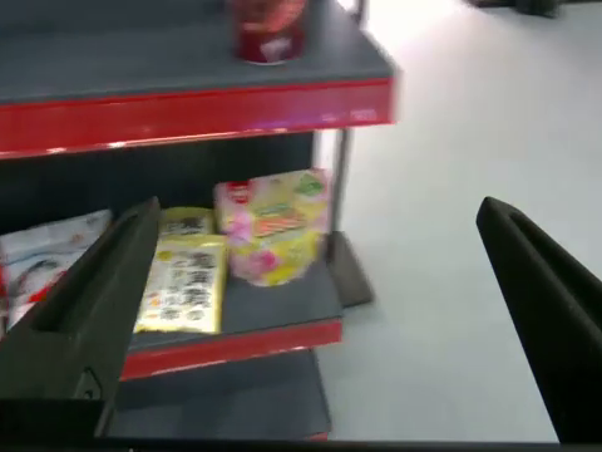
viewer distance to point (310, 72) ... 36.1 cm
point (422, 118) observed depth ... 208.4 cm
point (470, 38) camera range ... 276.3 cm
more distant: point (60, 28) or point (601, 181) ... point (601, 181)
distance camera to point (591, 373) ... 8.0 cm
